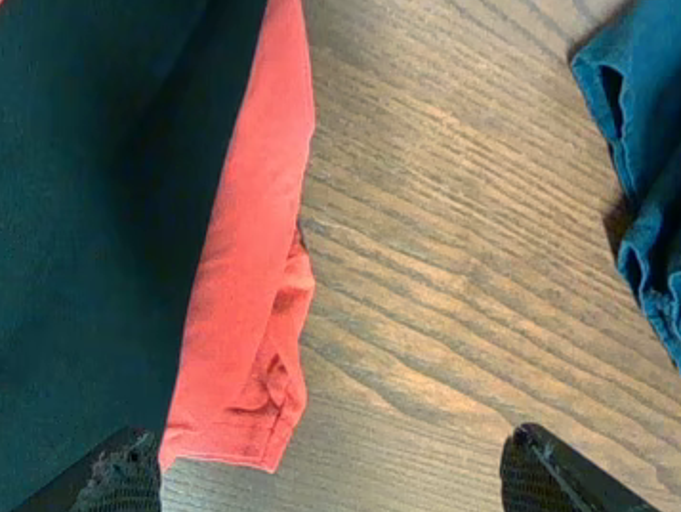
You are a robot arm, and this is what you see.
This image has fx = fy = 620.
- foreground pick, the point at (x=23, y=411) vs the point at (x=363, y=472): point at (x=23, y=411)
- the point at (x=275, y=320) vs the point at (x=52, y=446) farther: point at (x=275, y=320)
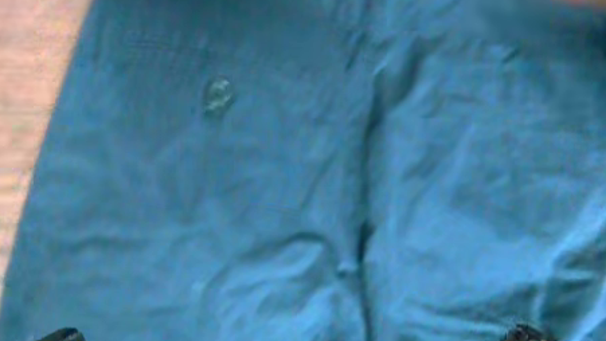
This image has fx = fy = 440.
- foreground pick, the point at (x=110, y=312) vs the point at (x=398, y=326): point at (x=110, y=312)
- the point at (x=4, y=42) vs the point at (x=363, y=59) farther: point at (x=363, y=59)
